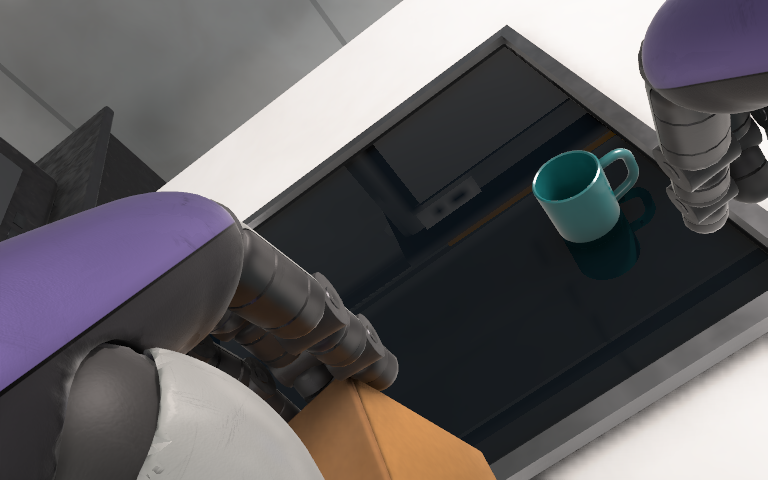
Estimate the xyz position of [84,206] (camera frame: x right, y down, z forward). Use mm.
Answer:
(-816, -91, 1743)

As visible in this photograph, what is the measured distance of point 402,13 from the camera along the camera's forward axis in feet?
4.526

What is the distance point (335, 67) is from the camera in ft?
4.585

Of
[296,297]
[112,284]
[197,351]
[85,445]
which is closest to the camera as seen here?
[85,445]

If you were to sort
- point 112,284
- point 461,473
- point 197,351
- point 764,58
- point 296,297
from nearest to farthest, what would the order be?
point 112,284 → point 764,58 → point 296,297 → point 197,351 → point 461,473

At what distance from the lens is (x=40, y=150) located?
2.889 m

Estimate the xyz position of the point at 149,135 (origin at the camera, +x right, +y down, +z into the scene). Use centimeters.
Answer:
(-109.2, -48.6, 297.8)

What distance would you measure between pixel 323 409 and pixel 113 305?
0.673 feet

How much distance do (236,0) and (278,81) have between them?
40.3 cm

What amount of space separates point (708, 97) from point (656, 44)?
0.089 feet

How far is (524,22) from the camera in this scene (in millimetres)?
1080

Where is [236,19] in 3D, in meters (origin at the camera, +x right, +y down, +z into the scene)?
(-0.643, -0.961, 2.789)

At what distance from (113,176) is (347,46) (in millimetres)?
1081

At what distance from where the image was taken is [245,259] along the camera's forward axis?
0.223 metres

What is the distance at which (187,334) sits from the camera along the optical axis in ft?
0.545

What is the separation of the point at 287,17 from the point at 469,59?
1996 mm

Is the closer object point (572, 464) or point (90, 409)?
point (90, 409)

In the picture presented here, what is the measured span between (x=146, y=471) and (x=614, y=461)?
52.1 cm

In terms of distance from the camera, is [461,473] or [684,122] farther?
[461,473]

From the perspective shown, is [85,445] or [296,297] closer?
[85,445]

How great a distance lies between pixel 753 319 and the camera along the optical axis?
0.536m

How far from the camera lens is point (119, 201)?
0.175 meters

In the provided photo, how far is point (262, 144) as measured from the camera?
53.46 inches
